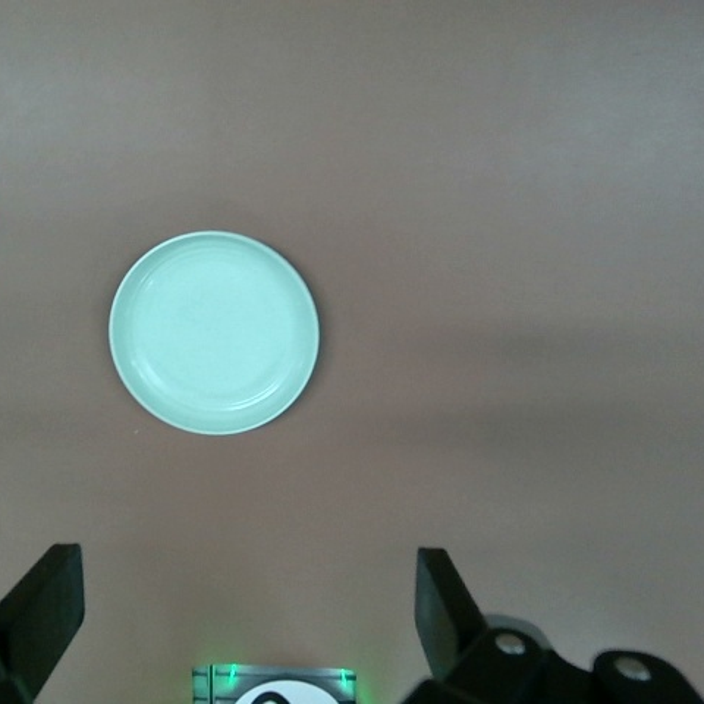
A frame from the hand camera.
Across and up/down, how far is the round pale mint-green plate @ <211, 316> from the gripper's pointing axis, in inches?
left by 2.5 inches; up by 2.0 inches
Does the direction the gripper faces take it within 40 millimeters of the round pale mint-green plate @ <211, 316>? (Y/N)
N
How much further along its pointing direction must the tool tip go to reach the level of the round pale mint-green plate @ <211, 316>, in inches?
around 15.8 inches
